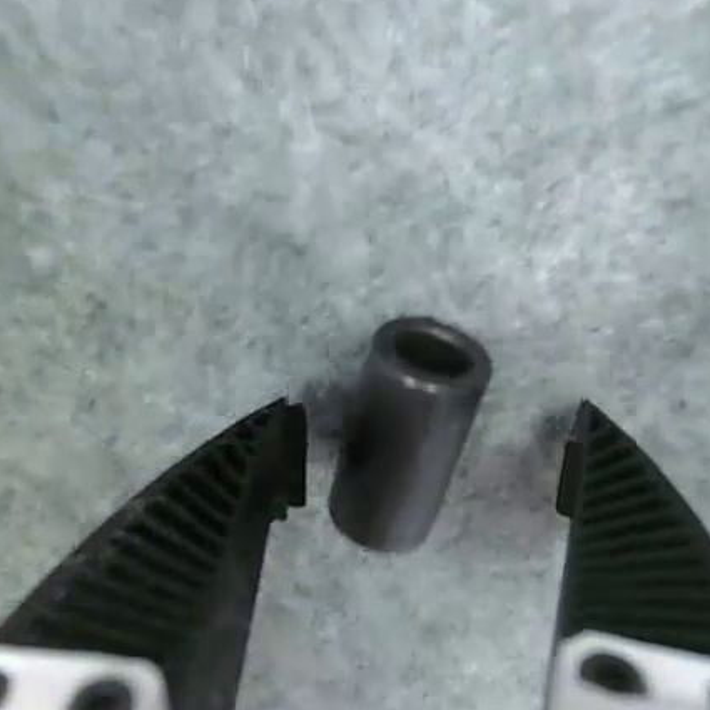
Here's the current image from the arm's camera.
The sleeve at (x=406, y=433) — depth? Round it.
10 cm
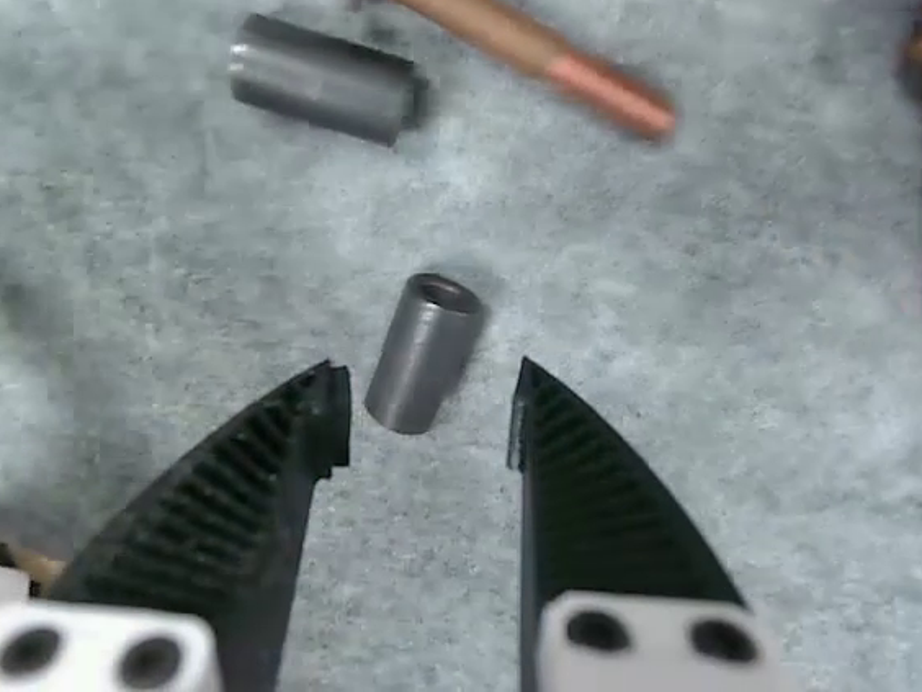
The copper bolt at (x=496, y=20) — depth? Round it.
14 cm
